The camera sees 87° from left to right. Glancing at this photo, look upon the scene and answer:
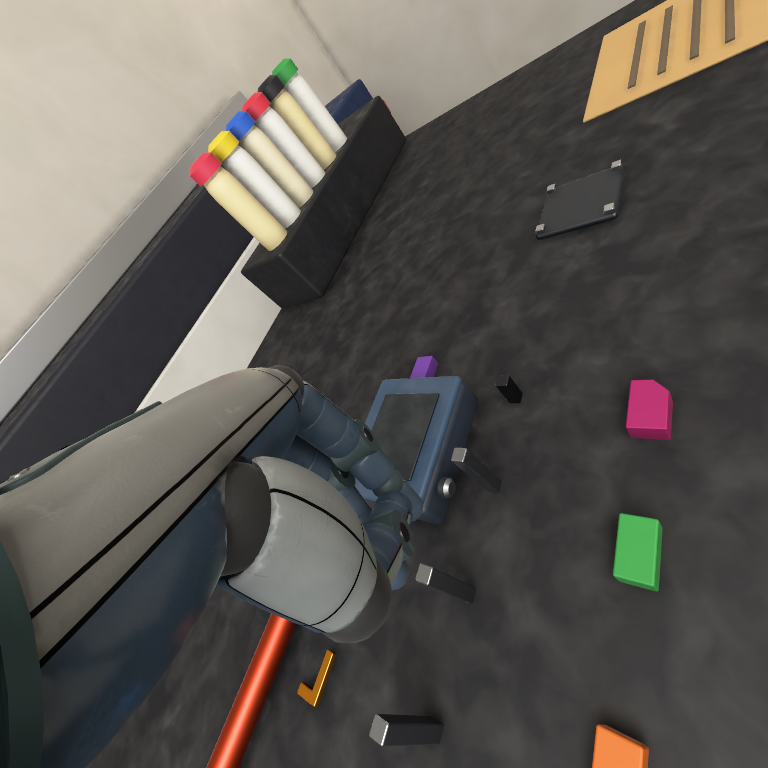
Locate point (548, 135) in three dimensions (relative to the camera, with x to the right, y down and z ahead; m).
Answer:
(0.337, -0.509, 0.818)

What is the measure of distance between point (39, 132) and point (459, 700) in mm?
2172

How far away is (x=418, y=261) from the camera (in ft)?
2.823

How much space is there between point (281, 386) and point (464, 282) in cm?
65.8

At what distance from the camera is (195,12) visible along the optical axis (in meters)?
1.950

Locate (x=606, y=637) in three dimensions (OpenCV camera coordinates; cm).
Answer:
(18.7, 21.3, 33.6)

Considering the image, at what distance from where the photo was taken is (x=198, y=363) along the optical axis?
4.972ft

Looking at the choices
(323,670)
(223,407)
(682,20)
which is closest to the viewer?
(223,407)

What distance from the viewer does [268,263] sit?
100.4cm

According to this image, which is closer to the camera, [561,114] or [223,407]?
[223,407]

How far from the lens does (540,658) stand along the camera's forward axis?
0.355 m

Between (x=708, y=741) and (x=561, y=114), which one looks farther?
(x=561, y=114)

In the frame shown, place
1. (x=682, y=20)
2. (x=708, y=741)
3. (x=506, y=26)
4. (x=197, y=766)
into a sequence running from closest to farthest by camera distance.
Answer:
(x=708, y=741) < (x=197, y=766) < (x=682, y=20) < (x=506, y=26)

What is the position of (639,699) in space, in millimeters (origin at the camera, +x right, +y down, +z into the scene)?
(195, 241, 304)

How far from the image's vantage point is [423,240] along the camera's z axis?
0.897 metres

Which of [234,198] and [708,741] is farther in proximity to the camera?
[234,198]

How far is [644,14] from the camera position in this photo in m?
0.838

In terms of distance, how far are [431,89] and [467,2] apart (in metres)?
0.471

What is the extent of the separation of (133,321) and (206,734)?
126.1 centimetres

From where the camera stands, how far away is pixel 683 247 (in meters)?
0.491

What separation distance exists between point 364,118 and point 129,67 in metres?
1.315

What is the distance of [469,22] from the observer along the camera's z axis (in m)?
2.179

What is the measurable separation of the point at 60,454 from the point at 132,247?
193.1cm
